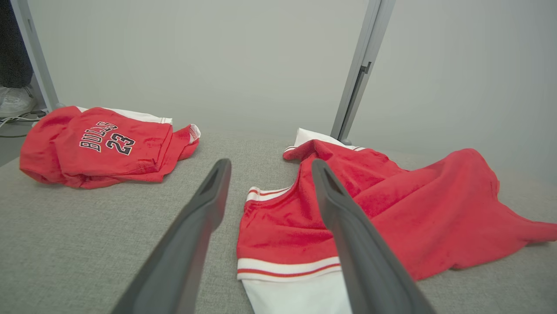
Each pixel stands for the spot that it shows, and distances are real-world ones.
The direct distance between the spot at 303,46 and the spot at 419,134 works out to 51 centimetres.
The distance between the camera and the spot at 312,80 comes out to 66 centimetres.
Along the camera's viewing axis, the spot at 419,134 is 74 centimetres out.
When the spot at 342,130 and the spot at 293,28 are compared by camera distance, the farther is the spot at 342,130.
